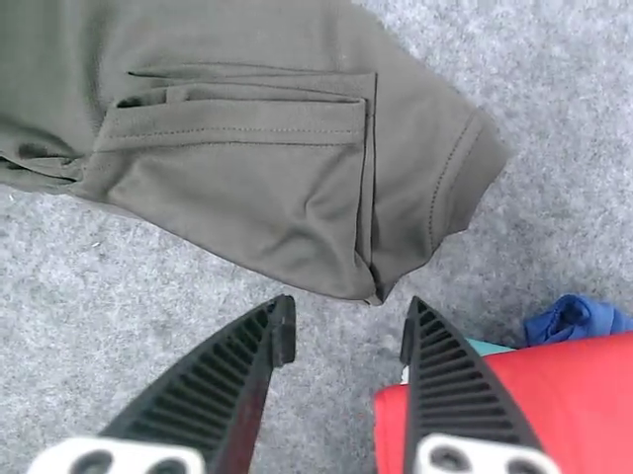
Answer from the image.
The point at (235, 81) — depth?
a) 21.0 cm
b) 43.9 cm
a
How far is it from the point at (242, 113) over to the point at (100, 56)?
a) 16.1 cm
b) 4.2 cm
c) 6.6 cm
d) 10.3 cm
c
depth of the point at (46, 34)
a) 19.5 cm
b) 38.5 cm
a
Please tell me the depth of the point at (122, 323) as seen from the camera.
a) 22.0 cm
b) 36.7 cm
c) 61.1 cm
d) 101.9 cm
a
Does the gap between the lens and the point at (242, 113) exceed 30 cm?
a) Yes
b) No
b
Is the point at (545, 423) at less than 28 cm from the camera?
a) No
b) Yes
b
